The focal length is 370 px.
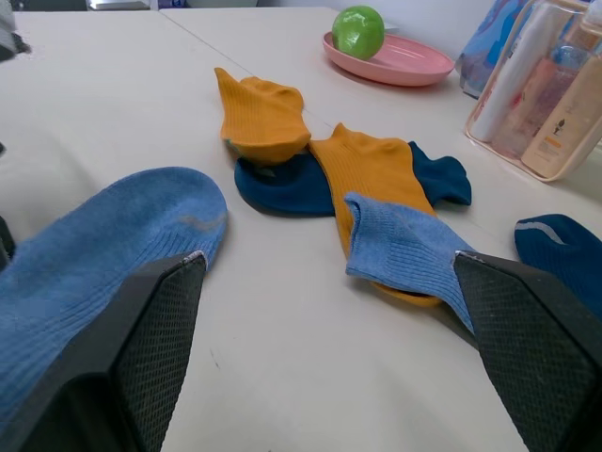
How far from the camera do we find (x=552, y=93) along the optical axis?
341 mm

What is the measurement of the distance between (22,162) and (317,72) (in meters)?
0.36

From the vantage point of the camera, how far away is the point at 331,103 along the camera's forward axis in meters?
0.42

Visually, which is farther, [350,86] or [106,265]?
[350,86]

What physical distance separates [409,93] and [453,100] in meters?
0.07

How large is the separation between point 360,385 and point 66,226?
0.17 metres

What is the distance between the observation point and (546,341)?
66 millimetres

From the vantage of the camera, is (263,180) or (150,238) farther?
(263,180)

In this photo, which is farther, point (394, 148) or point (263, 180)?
point (394, 148)

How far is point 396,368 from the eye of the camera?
0.598 ft

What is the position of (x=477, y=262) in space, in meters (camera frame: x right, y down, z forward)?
(0.044, 0.009, 0.091)

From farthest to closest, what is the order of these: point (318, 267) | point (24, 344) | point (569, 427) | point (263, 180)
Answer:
point (263, 180), point (318, 267), point (24, 344), point (569, 427)

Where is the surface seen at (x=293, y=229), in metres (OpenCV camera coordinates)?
(-0.005, 0.003, 0.250)

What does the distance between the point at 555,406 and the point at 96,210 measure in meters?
0.22

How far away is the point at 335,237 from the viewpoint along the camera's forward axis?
0.820 feet

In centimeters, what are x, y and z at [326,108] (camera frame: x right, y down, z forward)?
(2.9, -12.7, 40.7)

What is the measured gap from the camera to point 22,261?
0.583ft

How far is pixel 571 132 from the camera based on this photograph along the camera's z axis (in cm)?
33.3

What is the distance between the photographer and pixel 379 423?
6.32 inches

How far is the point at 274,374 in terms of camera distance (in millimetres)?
170

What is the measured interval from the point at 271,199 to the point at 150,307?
0.20 meters

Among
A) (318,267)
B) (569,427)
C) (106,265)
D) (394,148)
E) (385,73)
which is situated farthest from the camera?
(385,73)

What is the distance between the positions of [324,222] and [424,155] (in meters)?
0.15
